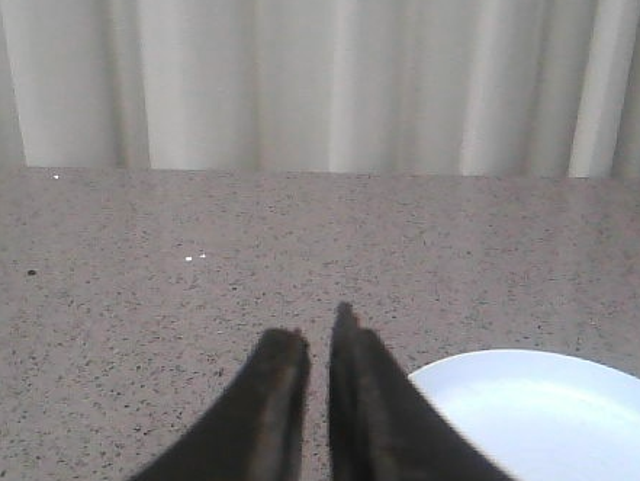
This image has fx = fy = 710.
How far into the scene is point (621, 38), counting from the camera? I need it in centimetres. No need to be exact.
64 centimetres.
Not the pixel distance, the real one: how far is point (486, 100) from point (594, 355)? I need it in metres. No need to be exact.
0.31 metres.
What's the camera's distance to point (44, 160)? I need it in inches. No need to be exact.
28 inches.
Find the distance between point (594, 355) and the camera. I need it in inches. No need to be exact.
18 inches.
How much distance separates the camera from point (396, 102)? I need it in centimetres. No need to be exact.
70 centimetres.
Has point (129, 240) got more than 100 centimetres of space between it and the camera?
No.
